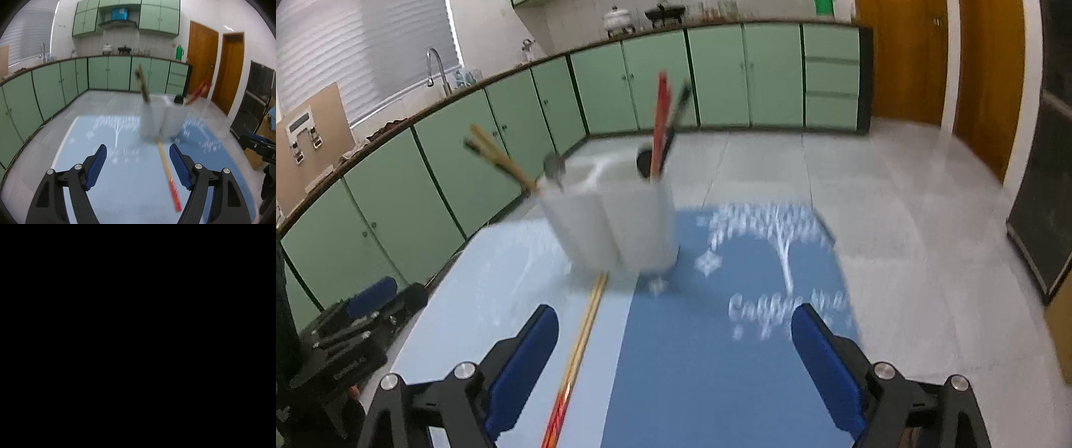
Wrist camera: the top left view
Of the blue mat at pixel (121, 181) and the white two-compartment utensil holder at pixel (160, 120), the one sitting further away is the white two-compartment utensil holder.
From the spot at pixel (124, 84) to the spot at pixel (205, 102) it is 195.7 centimeters.
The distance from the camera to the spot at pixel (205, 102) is 219.7 centimeters.
